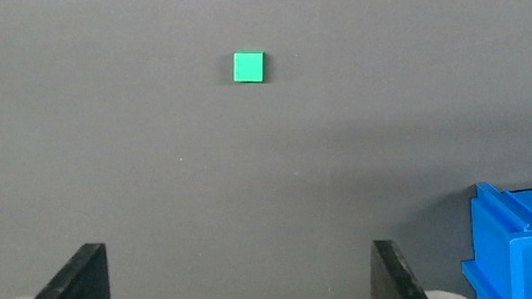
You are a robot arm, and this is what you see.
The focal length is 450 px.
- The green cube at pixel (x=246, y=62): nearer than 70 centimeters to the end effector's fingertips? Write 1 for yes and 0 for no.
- 1
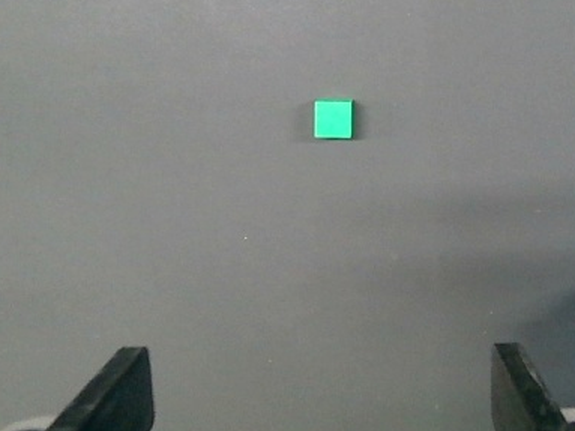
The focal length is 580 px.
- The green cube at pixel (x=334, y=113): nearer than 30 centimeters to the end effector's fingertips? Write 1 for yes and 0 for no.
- 0
